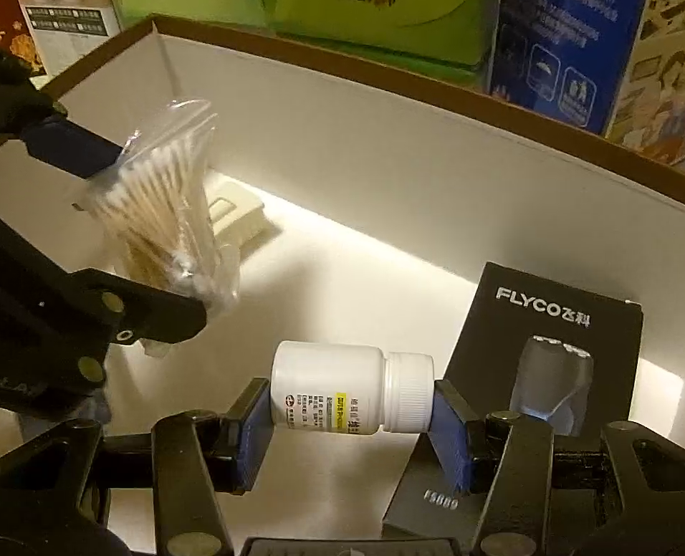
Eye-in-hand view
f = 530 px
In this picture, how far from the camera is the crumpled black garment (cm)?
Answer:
not in view
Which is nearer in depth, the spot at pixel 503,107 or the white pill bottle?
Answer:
white pill bottle
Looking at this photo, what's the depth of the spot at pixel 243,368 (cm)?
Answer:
26
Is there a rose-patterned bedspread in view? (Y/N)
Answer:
N
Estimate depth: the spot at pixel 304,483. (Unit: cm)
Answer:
23
